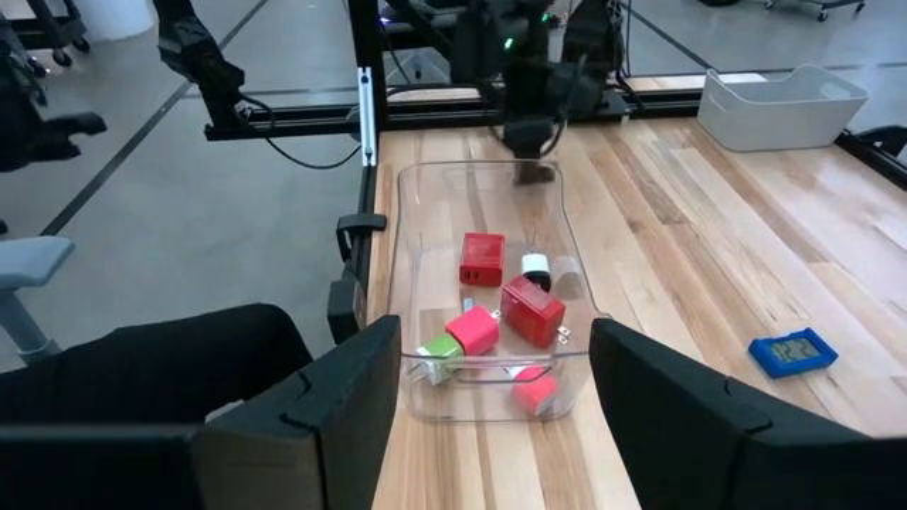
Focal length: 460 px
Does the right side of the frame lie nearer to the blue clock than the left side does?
yes
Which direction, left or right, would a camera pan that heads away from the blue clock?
left
